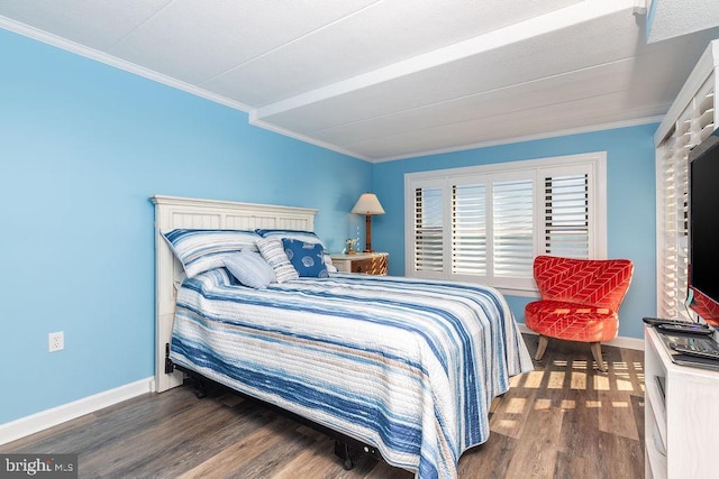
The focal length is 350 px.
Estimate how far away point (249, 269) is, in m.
2.461
